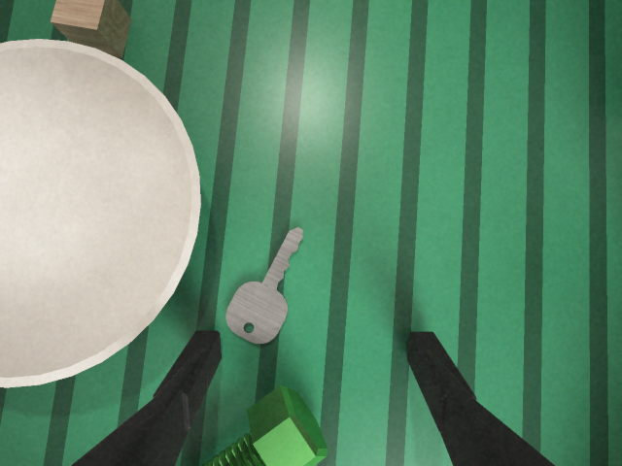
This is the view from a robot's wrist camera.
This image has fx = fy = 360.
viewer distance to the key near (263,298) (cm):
13.9
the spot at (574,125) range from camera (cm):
15.0
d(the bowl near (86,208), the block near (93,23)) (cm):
7.0
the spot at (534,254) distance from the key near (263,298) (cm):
11.0
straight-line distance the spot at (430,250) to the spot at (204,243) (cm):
9.1
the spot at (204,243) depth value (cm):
14.5
